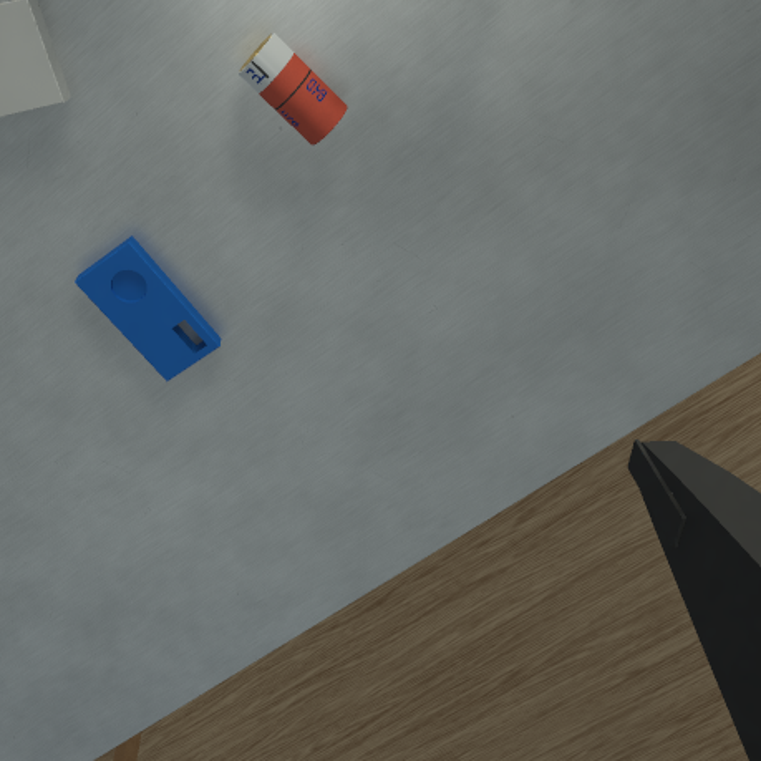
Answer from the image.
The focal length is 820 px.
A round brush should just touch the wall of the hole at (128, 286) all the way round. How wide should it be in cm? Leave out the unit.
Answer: 2.0
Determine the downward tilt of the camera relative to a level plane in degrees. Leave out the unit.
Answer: 60
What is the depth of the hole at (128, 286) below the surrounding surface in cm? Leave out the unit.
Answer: 0.3
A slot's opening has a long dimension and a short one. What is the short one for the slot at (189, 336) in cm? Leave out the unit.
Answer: 0.9
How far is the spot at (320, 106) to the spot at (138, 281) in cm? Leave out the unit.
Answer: 14.0
